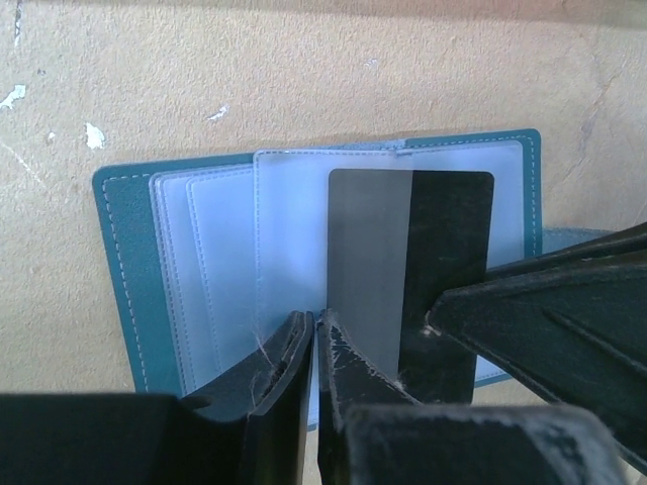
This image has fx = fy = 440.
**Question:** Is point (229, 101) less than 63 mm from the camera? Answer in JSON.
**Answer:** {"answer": false}

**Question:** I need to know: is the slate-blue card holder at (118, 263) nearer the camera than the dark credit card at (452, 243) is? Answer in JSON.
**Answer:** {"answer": true}

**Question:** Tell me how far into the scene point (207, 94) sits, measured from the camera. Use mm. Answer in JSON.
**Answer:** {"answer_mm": 136}

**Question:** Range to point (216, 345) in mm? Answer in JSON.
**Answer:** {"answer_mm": 150}

